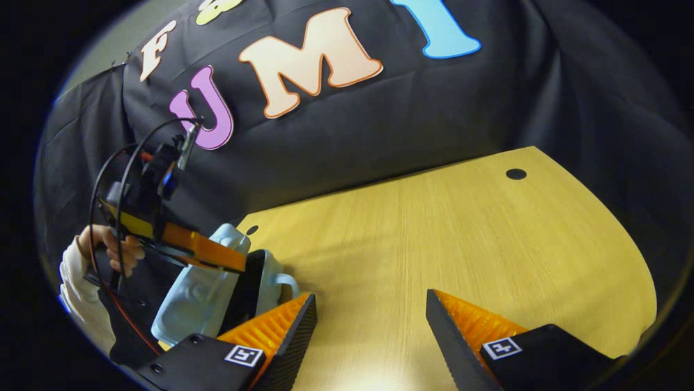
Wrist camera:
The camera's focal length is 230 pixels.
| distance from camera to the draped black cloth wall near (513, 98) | 478mm. |
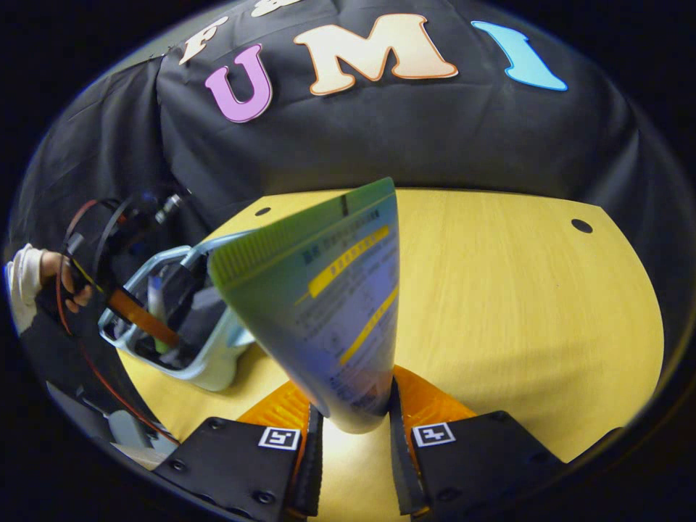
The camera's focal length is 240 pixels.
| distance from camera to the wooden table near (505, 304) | 248mm. |
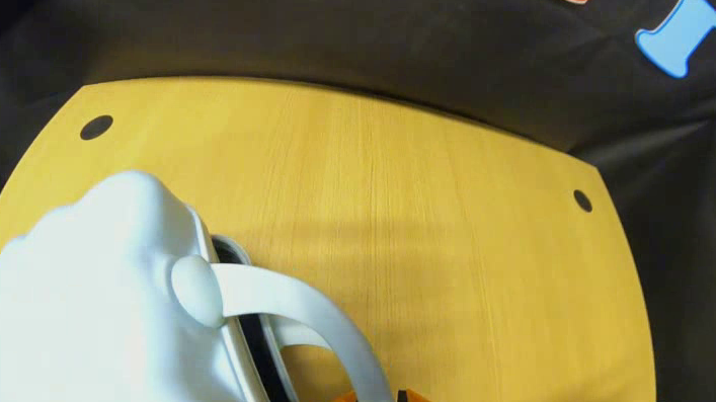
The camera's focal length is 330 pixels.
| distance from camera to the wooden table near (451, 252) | 379mm. |
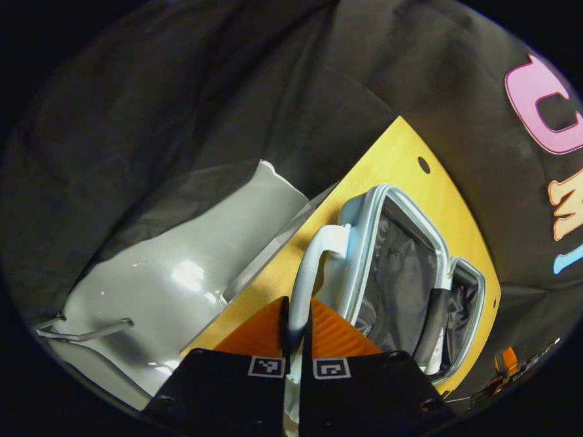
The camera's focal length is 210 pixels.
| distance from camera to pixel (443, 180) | 498mm. |
